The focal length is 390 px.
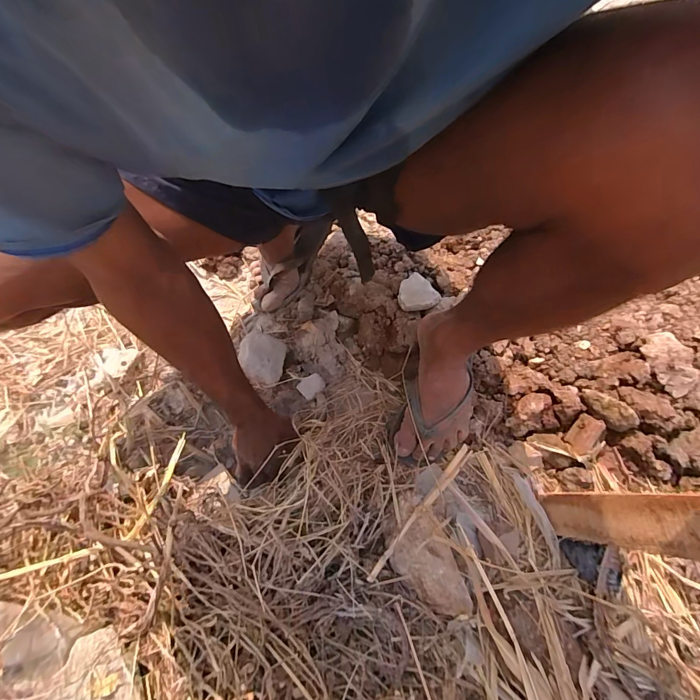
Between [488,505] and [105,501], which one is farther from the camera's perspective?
[488,505]

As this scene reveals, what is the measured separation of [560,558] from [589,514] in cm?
11.5

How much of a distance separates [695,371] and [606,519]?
0.297 meters

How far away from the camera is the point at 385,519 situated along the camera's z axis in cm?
52.0

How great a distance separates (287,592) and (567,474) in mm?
422

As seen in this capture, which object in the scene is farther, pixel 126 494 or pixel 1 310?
pixel 126 494

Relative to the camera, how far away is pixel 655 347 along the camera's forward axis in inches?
23.43

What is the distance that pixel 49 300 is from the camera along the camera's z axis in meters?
0.448

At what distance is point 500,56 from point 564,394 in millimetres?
503

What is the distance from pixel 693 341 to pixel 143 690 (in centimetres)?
84.3

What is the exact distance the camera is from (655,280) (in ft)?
0.740

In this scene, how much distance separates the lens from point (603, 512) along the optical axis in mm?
448

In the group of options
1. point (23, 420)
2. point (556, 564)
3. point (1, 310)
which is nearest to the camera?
point (1, 310)

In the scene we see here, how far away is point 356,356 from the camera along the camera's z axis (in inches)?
26.09

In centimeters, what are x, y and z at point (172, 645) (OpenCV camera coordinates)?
(-18.0, 29.9, 39.4)

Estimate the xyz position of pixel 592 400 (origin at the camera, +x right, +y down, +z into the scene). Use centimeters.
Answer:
(35.9, 7.4, 57.3)

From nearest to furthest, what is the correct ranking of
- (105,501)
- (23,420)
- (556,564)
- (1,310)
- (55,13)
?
(55,13), (1,310), (105,501), (556,564), (23,420)

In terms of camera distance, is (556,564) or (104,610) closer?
(104,610)

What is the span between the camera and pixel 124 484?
50.7 cm

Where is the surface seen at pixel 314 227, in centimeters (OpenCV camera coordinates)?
(-6.2, -21.5, 68.3)

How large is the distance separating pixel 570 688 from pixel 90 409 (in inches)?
29.85

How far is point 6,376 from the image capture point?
688 millimetres

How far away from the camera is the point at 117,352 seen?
69.2 cm
